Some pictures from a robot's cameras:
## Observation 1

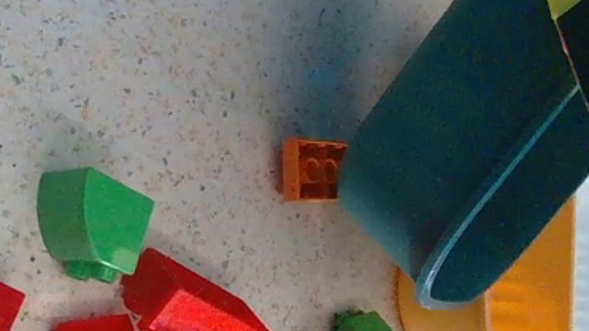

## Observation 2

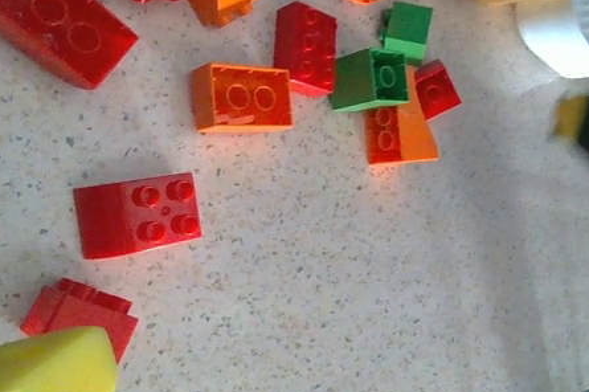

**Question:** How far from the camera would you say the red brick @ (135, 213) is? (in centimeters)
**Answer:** 22.4 cm.

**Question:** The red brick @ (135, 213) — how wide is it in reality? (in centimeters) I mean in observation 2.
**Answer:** 3.1 cm.

